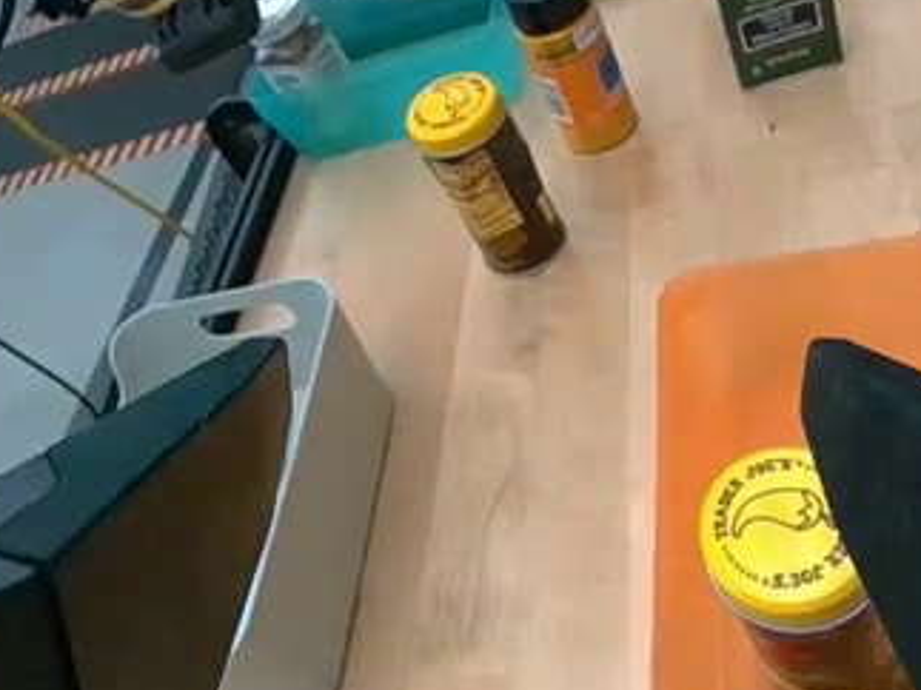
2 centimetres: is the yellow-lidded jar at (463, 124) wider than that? yes
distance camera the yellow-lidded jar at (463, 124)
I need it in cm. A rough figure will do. The camera is 44 centimetres from the yellow-lidded jar at (463, 124).
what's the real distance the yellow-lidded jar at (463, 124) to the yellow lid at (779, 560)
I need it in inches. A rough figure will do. Somewhere around 10 inches.
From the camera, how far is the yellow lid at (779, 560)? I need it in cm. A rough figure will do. It's 24 centimetres away.
